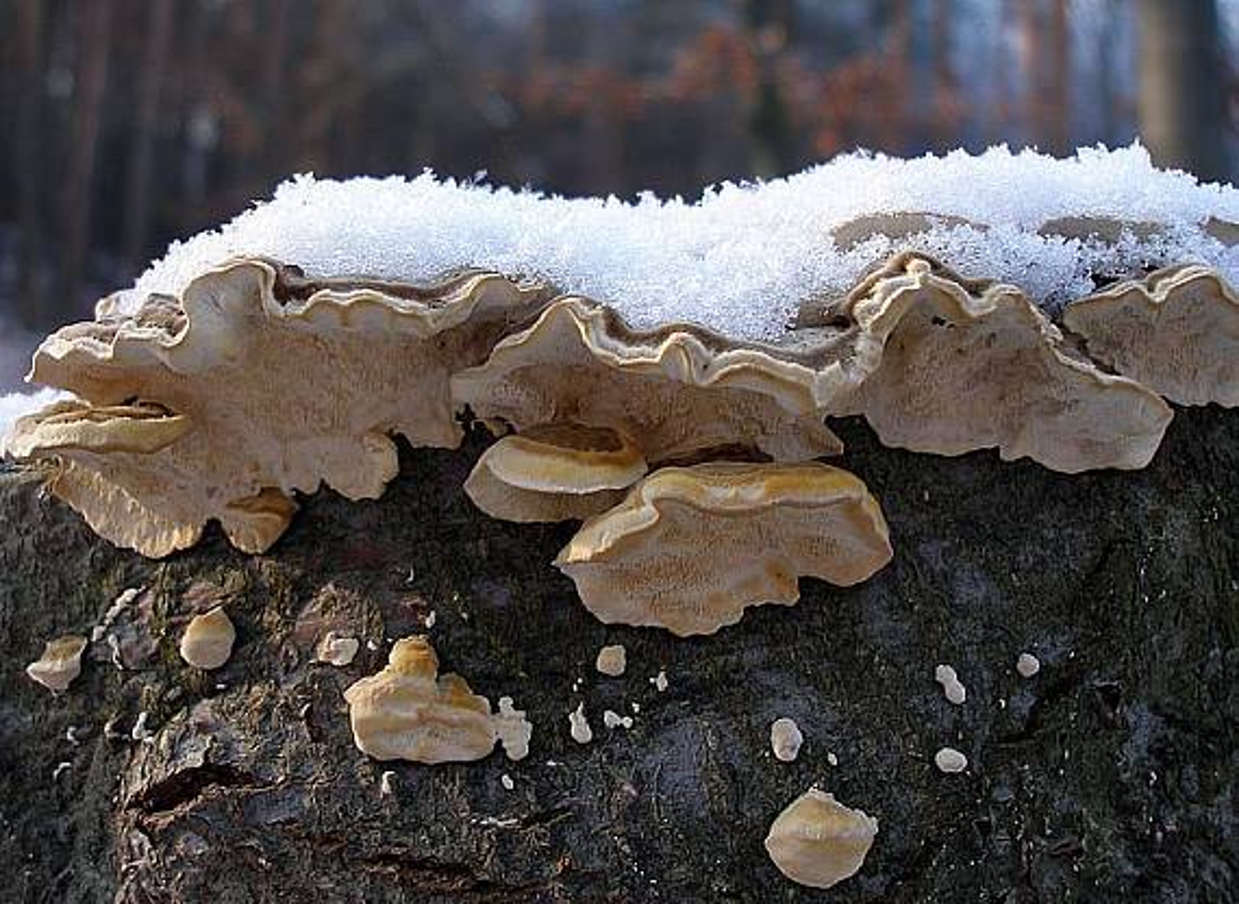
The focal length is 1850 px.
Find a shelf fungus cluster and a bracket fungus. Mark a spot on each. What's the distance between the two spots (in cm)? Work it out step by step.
Shelf fungus cluster: at (429, 713), depth ~ 26.4 cm
Bracket fungus: at (257, 394), depth ~ 26.1 cm
Difference in the image plane ~ 5.1 cm
Depth difference = 26.4 - 26.1 = 0.3 cm
Total distance = sqrt(difference in the image plane**2 + depth difference**2) = sqrt(5.1**2 + 0.3**2) = 5.1 cm
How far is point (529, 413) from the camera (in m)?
0.260
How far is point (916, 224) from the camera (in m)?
0.257
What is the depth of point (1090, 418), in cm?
25.9
